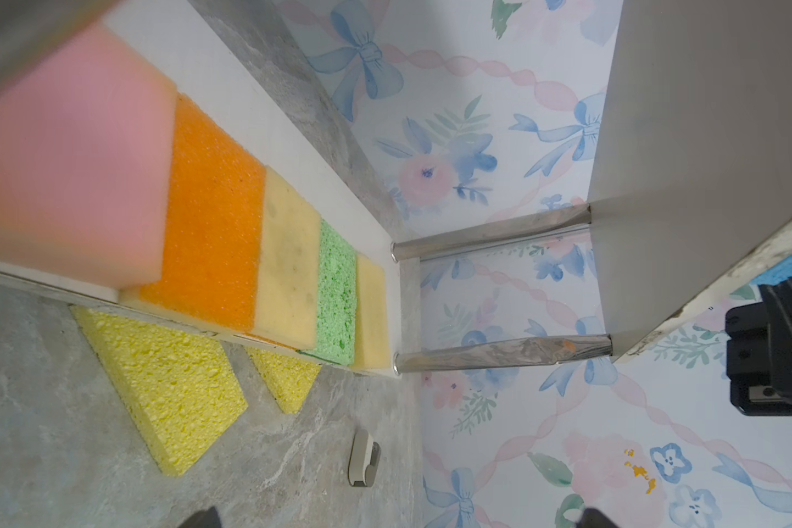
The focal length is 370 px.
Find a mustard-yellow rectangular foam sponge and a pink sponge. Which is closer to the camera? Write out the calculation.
Mustard-yellow rectangular foam sponge: at (290, 248), depth ≈ 28.2 cm
Pink sponge: at (38, 188), depth ≈ 13.1 cm
Compare the depths: 13.1 < 28.2
Closer: pink sponge
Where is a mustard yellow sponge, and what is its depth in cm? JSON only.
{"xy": [290, 373], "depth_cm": 37.5}
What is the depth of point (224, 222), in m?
0.224
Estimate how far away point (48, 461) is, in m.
0.200
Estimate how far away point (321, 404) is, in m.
0.449
